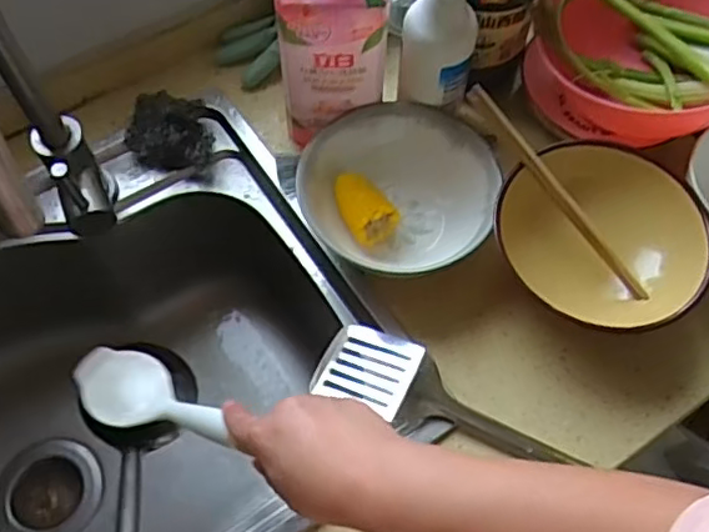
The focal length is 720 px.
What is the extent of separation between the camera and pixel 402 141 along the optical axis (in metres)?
0.661

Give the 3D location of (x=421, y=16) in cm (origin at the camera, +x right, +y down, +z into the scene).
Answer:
(5.4, -20.2, 58.6)

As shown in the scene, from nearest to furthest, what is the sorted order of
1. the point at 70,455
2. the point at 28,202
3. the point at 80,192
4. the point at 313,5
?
the point at 28,202 → the point at 313,5 → the point at 80,192 → the point at 70,455

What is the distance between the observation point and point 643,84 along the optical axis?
65.4cm

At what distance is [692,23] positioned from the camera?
2.129 feet

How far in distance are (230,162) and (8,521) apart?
42.2 cm

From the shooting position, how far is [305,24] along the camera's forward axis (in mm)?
569

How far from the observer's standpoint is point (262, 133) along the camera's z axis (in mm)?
719

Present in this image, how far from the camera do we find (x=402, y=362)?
1.966 ft

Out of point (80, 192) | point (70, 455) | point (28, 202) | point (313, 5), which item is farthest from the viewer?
point (70, 455)

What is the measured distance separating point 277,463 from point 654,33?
0.501m

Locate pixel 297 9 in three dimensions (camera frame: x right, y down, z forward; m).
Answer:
(-0.044, -0.199, 0.561)

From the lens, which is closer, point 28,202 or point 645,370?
point 28,202

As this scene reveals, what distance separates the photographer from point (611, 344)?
619 millimetres

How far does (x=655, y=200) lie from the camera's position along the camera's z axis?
587mm

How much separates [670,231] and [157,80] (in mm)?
497

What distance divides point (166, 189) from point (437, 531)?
0.456 metres

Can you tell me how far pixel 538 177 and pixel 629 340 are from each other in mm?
162

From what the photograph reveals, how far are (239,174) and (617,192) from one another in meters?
0.349

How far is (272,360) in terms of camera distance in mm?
784

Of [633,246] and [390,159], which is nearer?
[633,246]

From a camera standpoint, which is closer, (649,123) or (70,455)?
(649,123)

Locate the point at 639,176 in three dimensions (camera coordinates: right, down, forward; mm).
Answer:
(235, -73, 589)
